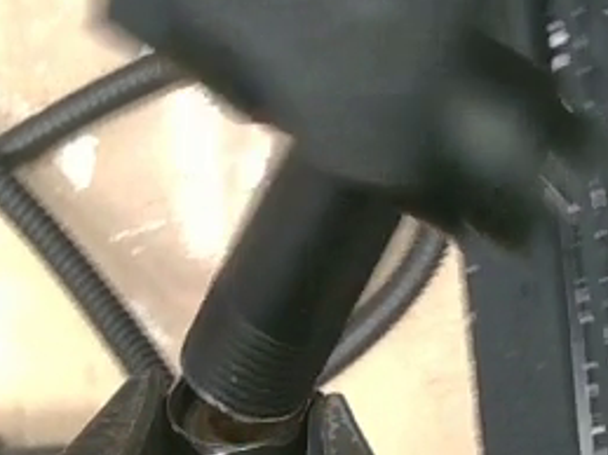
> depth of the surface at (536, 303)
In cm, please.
34
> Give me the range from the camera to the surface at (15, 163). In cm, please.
35
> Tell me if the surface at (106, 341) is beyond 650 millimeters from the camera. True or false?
false
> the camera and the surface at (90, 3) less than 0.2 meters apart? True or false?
false
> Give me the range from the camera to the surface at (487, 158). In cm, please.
10
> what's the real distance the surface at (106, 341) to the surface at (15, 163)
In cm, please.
8
